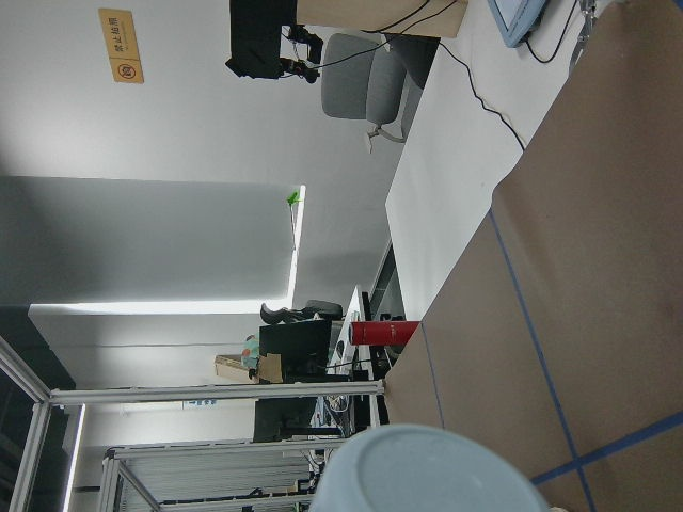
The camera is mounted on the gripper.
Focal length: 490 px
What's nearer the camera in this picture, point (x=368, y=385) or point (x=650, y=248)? point (x=650, y=248)
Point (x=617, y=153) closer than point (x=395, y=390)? yes
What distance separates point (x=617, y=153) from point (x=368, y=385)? approximately 1.04 m
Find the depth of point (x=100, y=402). approximately 1.32 m
